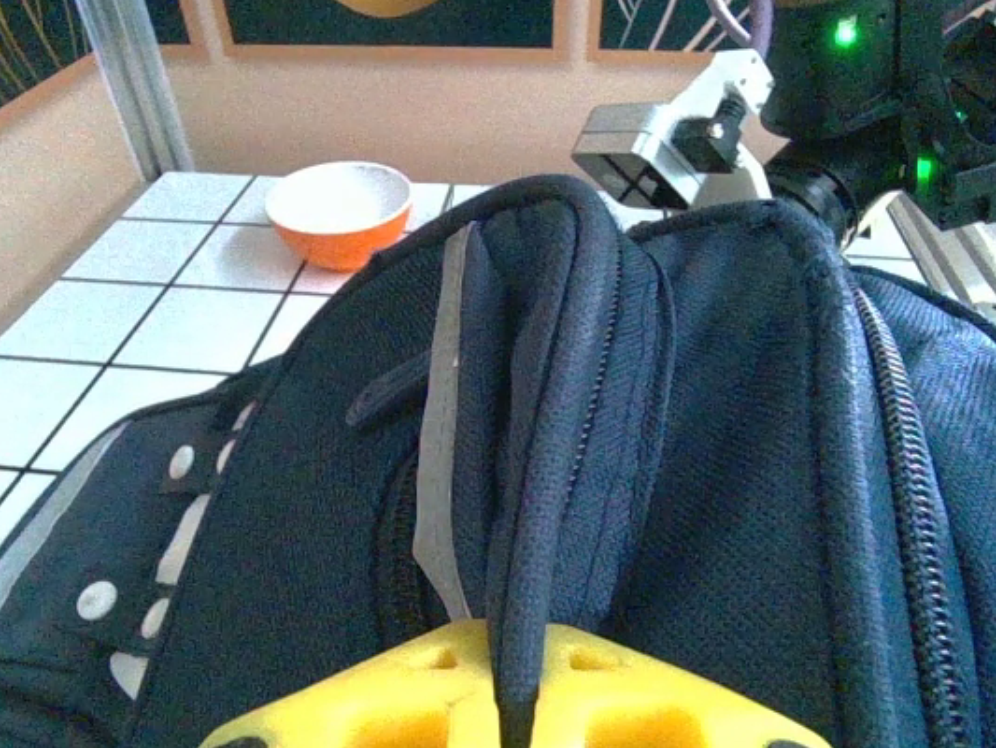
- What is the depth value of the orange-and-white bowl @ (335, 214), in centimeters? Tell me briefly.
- The camera is separated from the orange-and-white bowl @ (335, 214) by 62.2 centimeters.
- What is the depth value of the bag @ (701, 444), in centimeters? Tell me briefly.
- The camera is separated from the bag @ (701, 444) by 11.8 centimeters.
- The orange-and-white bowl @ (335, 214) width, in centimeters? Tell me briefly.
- To grasp the orange-and-white bowl @ (335, 214), the gripper must open about 11.1 centimeters.
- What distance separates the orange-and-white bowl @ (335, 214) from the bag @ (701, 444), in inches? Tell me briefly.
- Measured in 3D, the distance from the orange-and-white bowl @ (335, 214) to the bag @ (701, 444) is 21.8 inches.
